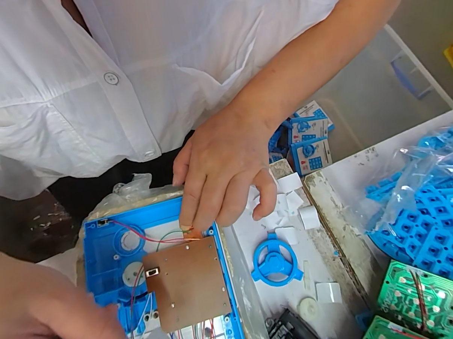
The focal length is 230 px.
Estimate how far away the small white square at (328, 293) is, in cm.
25.8
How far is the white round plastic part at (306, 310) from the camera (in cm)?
25.4
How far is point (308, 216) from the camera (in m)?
0.283
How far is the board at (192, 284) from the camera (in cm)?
22.6
